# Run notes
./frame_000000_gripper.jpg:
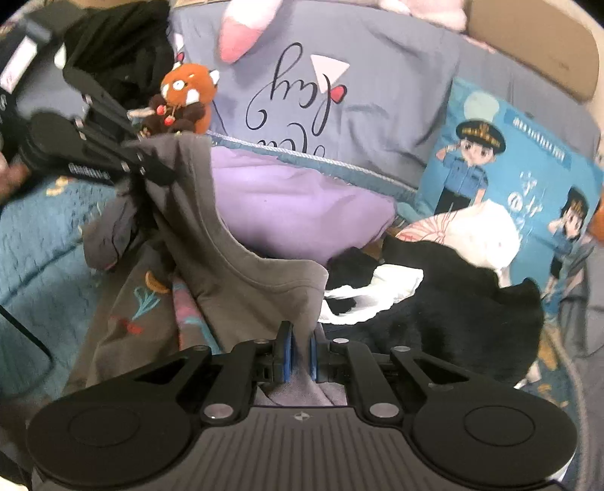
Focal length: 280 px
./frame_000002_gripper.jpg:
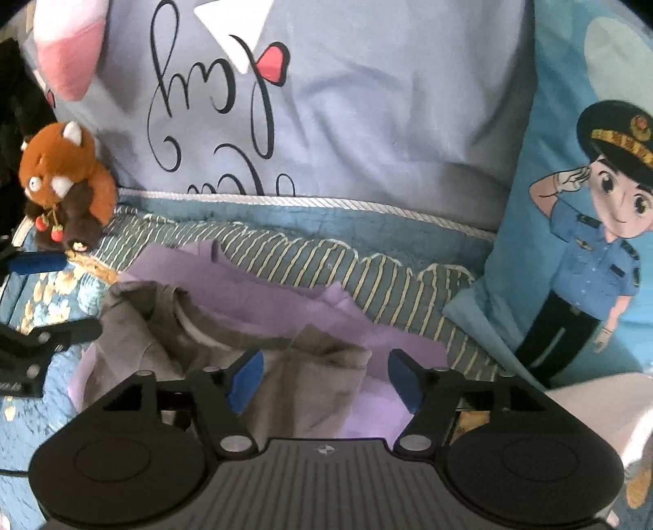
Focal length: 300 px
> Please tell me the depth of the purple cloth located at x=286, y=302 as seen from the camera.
284 mm
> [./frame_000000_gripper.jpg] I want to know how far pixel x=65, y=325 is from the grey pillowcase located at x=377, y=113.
671 mm
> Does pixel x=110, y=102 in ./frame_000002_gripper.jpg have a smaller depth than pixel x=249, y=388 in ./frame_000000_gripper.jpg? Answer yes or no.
no
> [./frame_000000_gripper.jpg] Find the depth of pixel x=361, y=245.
301 mm
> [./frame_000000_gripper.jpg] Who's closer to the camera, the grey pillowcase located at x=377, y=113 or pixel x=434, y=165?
pixel x=434, y=165
